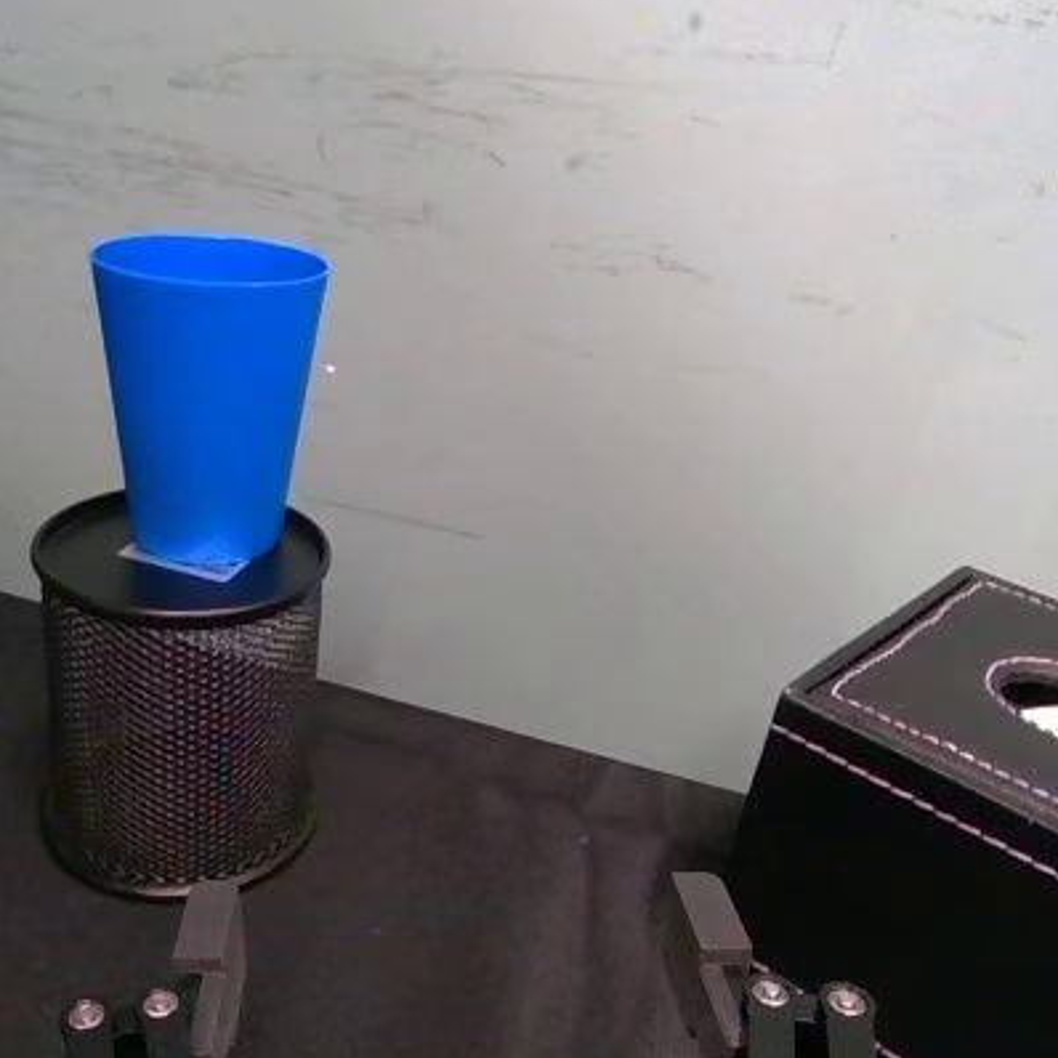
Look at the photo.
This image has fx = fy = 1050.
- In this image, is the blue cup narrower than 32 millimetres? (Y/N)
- N
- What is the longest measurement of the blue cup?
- 96 millimetres
